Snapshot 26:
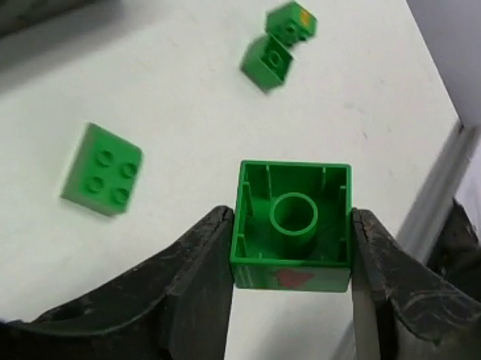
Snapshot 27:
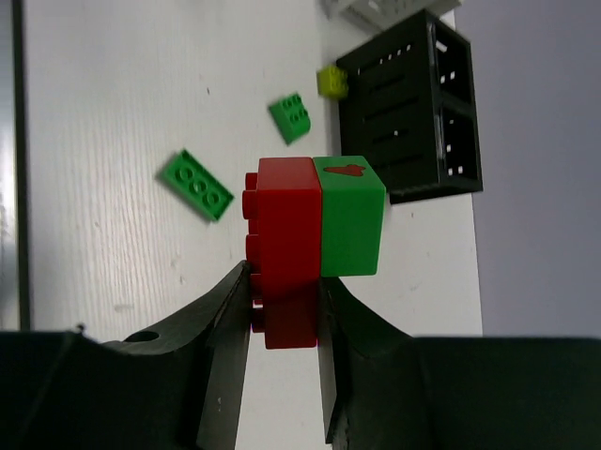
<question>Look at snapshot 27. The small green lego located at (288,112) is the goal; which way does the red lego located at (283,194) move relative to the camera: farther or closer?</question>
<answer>farther</answer>
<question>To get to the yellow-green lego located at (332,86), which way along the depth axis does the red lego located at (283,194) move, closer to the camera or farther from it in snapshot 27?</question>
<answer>farther</answer>
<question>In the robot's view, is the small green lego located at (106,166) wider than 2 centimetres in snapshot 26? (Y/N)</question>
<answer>Y</answer>
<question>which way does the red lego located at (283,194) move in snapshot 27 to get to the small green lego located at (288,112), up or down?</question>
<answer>up</answer>
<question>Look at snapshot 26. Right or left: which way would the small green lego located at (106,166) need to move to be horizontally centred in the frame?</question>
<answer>right</answer>
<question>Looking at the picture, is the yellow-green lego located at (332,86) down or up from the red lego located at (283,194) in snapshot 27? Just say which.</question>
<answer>up</answer>
